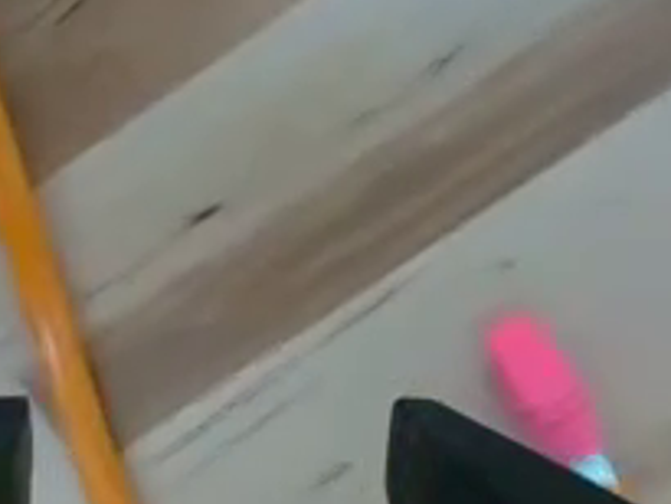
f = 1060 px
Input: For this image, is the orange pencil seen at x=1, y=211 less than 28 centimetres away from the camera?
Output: yep
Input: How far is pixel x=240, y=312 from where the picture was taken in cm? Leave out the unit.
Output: 17.5
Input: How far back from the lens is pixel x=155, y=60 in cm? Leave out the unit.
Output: 16.4
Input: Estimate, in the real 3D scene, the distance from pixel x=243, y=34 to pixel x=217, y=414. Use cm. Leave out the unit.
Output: 6.3
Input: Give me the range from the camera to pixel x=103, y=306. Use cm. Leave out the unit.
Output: 17.1
